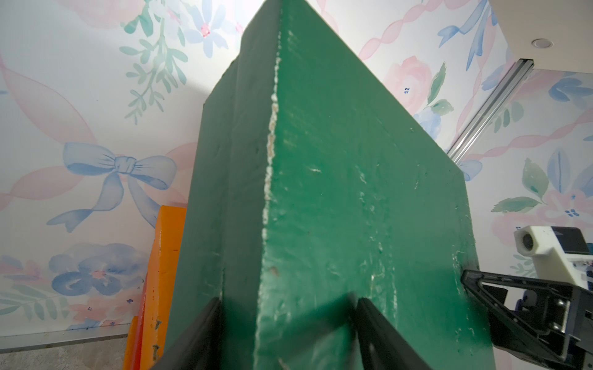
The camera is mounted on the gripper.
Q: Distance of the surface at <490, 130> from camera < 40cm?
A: No
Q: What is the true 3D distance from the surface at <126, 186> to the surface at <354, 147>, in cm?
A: Around 39.5cm, point to point.
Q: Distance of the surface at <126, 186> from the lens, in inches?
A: It's about 13.9in away.
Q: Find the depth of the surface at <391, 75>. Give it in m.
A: Somewhere near 0.440m.
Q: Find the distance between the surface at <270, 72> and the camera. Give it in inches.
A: I'd say 3.3in.
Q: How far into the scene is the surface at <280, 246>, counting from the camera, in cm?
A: Somewhere near 7.4cm.
